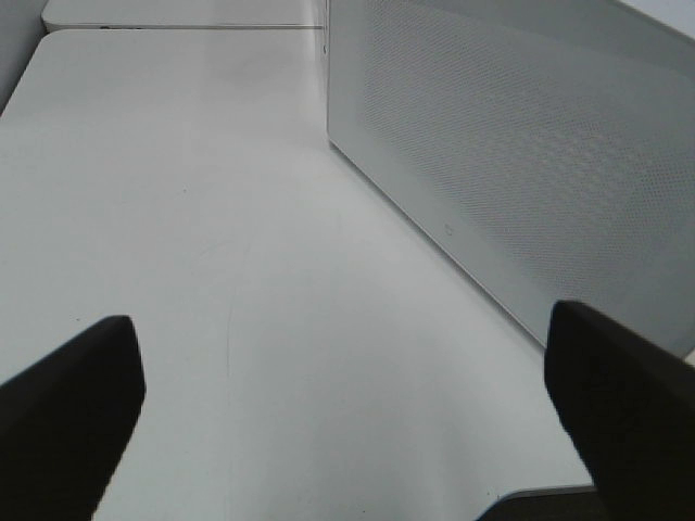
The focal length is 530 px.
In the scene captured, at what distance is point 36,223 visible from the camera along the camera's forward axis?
1.553ft

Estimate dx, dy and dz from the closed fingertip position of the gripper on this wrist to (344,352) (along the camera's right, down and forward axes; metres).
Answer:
(-0.001, 0.055, 0.281)

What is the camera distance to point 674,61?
0.767ft

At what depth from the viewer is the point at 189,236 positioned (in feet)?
1.54

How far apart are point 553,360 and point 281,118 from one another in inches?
19.61

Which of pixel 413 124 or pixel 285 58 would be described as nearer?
pixel 413 124

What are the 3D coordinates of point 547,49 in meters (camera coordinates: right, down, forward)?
(0.107, -0.099, 0.286)

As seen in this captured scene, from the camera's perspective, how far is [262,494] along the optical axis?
33.6cm

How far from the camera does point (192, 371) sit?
1.271 feet

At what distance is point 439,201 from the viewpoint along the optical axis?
43.0cm

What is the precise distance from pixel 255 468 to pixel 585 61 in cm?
30.5

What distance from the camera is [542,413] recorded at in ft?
1.24

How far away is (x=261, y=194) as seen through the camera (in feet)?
1.66

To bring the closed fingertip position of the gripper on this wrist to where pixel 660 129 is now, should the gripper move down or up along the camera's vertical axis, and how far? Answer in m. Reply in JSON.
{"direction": "up", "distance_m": 0.082}

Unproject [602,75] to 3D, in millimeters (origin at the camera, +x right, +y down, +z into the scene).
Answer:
(126, -79, 266)

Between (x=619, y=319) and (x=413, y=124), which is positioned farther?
(x=413, y=124)

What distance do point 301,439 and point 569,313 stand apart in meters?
0.28

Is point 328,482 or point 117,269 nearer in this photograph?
point 328,482

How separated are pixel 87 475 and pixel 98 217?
0.42m

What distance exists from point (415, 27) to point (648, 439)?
32.7 cm

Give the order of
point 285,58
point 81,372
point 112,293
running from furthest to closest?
point 285,58
point 112,293
point 81,372

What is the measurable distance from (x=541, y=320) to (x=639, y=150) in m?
0.16

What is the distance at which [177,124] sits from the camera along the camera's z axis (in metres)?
0.57

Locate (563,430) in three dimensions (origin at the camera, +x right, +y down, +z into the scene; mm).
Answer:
(149, 133, 370)

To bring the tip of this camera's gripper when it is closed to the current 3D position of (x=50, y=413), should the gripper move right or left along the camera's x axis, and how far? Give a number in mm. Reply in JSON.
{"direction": "left", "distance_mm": 47}

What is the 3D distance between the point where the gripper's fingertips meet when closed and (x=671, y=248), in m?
0.23

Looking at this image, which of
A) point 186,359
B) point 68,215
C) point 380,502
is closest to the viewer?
point 380,502
